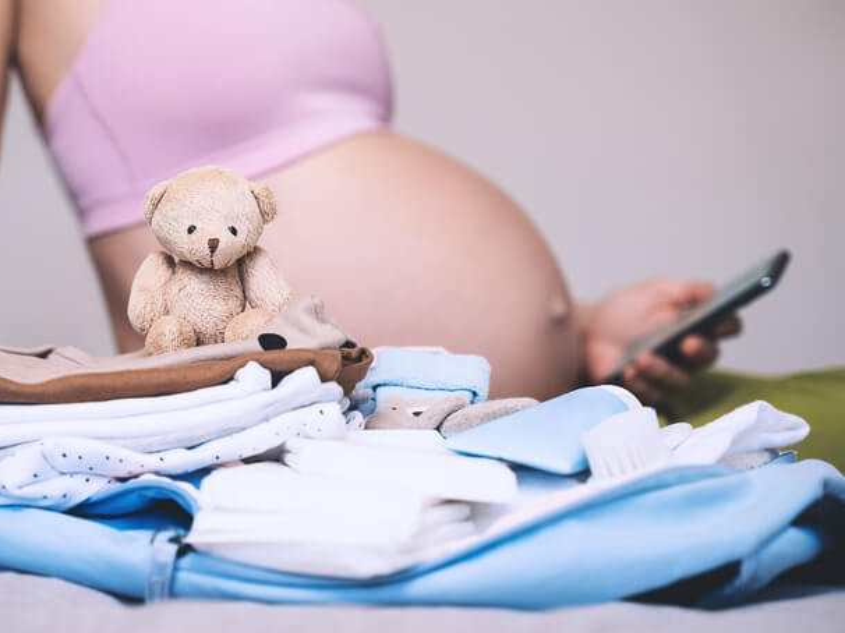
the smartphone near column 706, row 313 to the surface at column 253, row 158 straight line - 30 centimeters
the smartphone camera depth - 65 centimeters
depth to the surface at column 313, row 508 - 30 centimeters
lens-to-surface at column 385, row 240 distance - 60 centimeters
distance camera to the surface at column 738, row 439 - 35 centimeters
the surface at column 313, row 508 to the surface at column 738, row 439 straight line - 15 centimeters
